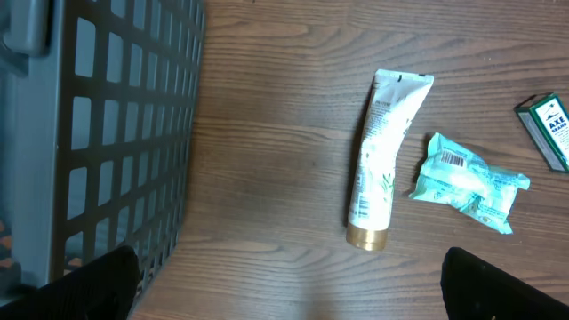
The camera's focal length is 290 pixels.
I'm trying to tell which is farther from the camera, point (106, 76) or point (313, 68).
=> Point (313, 68).
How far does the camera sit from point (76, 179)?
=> 14.1cm.
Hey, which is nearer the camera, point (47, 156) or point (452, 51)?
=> Point (47, 156).
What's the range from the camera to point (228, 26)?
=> 35.4cm.
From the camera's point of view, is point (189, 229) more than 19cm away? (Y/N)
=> Y.
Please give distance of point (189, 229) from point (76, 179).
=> 27.0cm.
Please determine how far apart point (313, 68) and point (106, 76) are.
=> 25.0cm.
